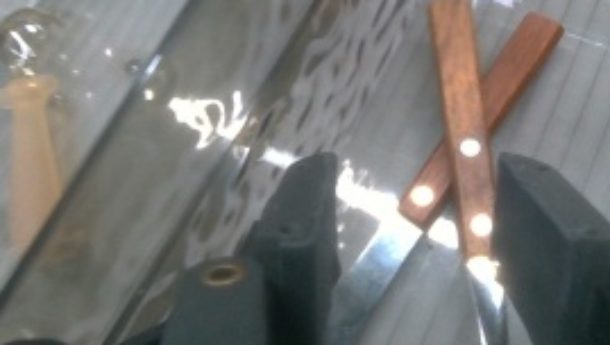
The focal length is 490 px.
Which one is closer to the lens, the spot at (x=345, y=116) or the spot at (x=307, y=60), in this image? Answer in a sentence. It looks like the spot at (x=307, y=60) is nearer.
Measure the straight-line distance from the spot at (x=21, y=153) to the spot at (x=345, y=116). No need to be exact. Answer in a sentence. I'd say 14 centimeters.
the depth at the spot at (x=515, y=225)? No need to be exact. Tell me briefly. Depth: 9 centimeters.
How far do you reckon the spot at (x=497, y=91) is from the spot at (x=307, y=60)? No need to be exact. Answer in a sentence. The distance is about 8 centimeters.
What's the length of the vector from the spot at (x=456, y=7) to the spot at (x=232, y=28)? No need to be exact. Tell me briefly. Straight line: 9 centimeters.
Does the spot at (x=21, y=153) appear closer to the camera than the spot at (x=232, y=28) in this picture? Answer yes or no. no
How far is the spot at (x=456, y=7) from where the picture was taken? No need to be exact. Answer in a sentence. Its depth is about 18 centimeters.
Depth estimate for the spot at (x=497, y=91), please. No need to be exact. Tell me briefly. Estimated at 18 centimeters.
